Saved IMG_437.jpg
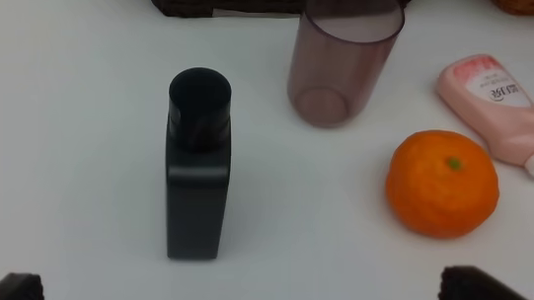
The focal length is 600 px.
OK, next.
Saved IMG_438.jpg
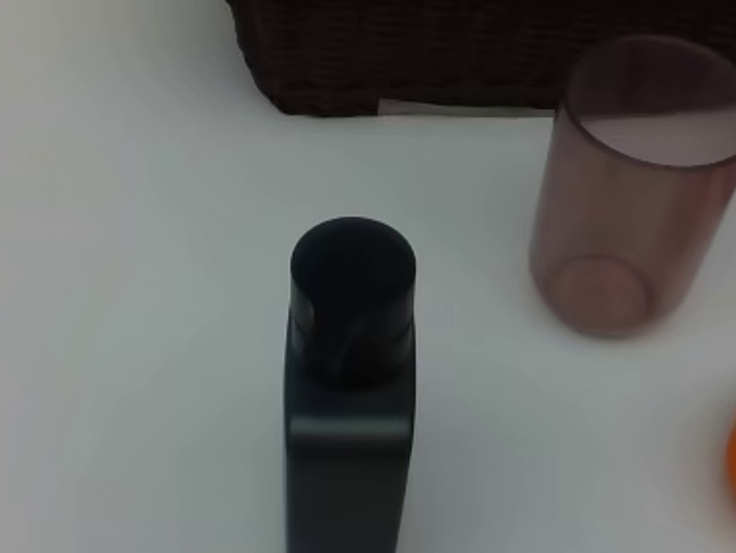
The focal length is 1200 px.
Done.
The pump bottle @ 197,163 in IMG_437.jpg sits 30 centimeters from the camera.
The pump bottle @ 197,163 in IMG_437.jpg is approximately 3 centimeters in width.
